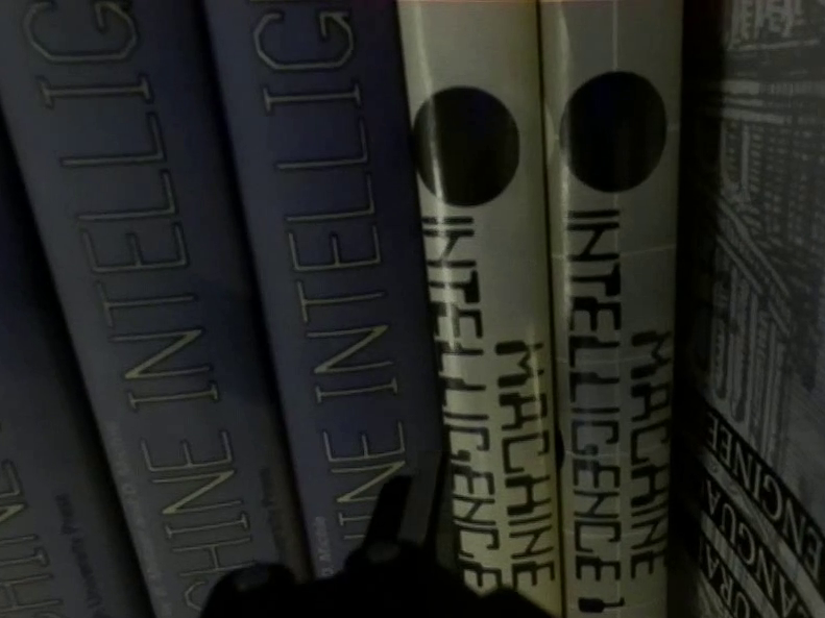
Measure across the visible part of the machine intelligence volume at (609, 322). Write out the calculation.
Actual span ≈ 2.8 cm
Edges: (554, 322), (673, 322)
Apparent span = 673 - 554 = 119 px
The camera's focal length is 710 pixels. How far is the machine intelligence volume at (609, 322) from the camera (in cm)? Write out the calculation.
Depth = focal length × actual span / apparent span = 710 × 2.8 / 119 = 16.7 cm
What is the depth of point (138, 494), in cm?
16.5
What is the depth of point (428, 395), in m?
0.17
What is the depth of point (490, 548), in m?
0.19
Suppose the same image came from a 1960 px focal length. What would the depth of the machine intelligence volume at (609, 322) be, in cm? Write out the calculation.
Depth = focal length × actual span / apparent span = 1960 × 2.8 / 119 = 46.1 cm
